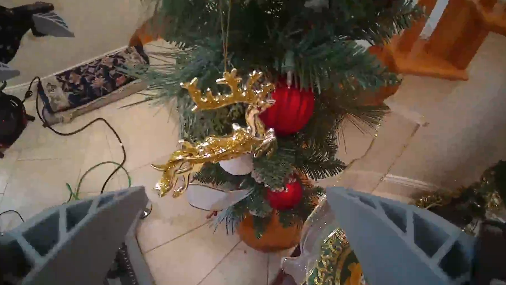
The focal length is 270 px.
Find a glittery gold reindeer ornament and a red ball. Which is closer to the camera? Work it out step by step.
Glittery gold reindeer ornament: pixel (252, 139), depth: about 26.2 cm
Red ball: pixel (281, 199), depth: about 48.7 cm
Depths: 26.2 < 48.7
Closer to the camera: glittery gold reindeer ornament
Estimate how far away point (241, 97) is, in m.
0.22
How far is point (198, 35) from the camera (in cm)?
24.0
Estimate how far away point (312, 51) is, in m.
0.23
